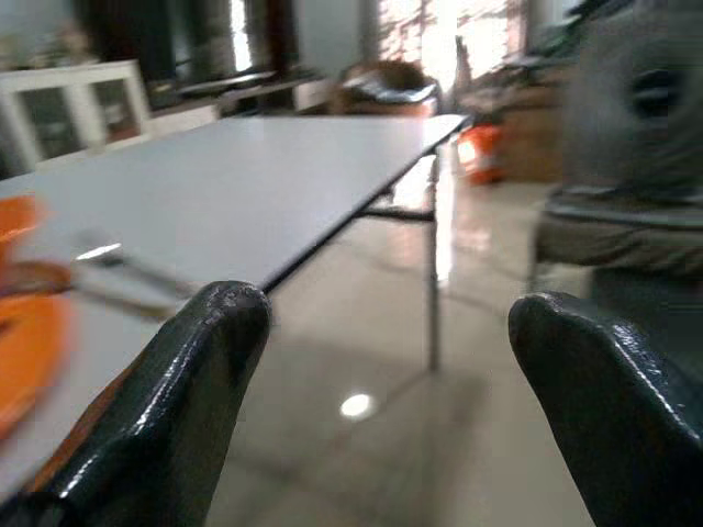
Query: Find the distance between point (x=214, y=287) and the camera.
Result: ~10.5 centimeters
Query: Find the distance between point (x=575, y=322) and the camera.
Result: ~8.1 centimeters
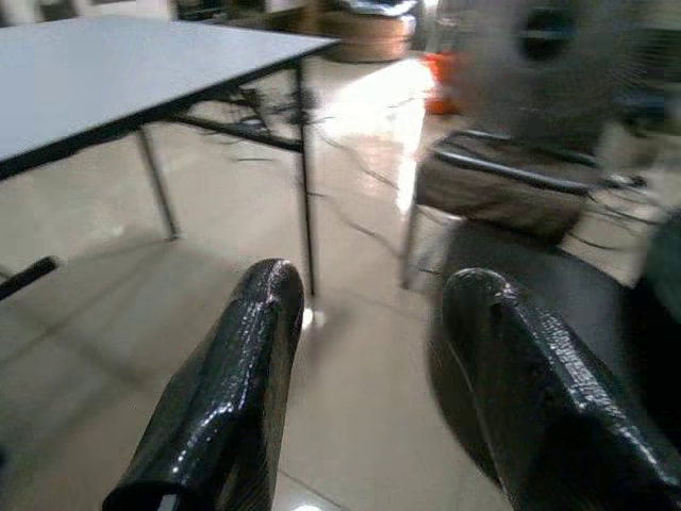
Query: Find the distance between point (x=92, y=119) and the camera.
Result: ~49.7 centimeters
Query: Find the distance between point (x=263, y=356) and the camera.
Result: ~6.5 centimeters
